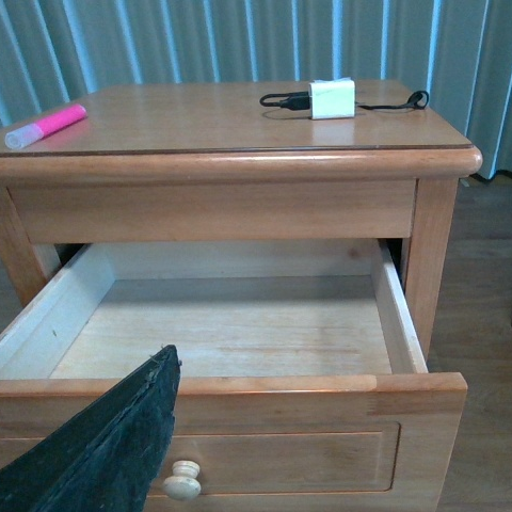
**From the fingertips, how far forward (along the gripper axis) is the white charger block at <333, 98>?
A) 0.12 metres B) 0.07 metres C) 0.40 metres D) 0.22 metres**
C

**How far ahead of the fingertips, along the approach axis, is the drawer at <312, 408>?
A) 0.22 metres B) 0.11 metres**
B

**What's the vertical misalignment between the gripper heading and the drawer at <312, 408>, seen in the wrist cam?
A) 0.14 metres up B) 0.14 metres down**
B

